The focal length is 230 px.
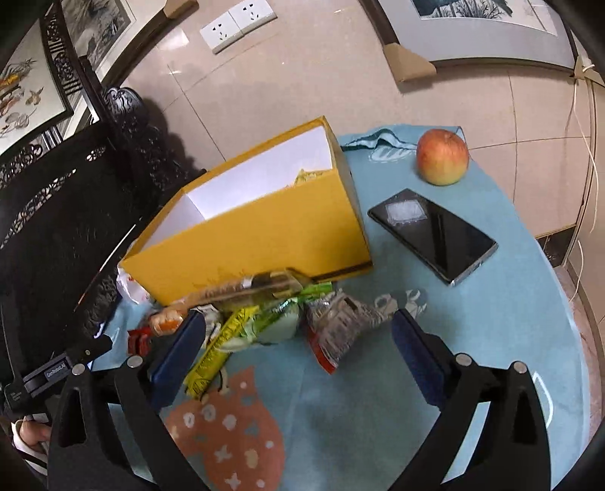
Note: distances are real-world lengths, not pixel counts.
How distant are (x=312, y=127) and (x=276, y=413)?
378 millimetres

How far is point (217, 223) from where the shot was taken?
0.198m

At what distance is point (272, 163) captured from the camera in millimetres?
386

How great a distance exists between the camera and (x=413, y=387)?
133 mm

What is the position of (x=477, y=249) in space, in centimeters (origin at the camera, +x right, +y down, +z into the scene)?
(16.7, 0.2, 17.3)

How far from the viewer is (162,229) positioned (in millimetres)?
363

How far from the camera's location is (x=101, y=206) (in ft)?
1.339

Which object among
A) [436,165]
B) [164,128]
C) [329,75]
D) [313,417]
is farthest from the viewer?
[164,128]

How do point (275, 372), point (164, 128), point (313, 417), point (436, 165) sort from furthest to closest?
point (164, 128) > point (436, 165) > point (275, 372) > point (313, 417)

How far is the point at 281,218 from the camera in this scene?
0.622ft

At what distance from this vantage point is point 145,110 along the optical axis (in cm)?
41.0

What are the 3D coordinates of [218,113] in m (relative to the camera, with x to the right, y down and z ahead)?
(-0.203, -0.334, 0.484)

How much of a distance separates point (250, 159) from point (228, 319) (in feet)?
0.893

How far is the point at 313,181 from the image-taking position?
16.6 centimetres

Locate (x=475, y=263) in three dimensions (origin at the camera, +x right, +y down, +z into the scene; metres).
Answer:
(0.159, 0.015, 0.166)

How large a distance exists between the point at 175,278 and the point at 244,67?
18.40 inches

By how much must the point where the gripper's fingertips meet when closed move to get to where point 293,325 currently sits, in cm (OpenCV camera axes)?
(-0.7, 2.7, 5.1)

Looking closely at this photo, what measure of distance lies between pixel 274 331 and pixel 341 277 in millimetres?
97

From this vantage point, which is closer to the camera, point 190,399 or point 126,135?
point 190,399

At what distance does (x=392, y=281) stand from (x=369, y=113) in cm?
40.7

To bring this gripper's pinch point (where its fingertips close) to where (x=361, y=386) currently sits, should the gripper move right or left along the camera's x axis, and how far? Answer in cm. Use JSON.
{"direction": "right", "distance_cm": 4.6}

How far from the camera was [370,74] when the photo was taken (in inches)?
14.85

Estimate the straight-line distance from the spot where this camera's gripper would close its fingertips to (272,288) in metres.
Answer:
0.075

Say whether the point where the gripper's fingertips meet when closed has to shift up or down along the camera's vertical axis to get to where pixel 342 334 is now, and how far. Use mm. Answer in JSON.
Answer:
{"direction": "down", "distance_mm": 30}

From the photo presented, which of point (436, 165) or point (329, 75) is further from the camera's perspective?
point (329, 75)

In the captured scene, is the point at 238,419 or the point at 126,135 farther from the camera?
the point at 126,135

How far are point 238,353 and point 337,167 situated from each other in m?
0.207
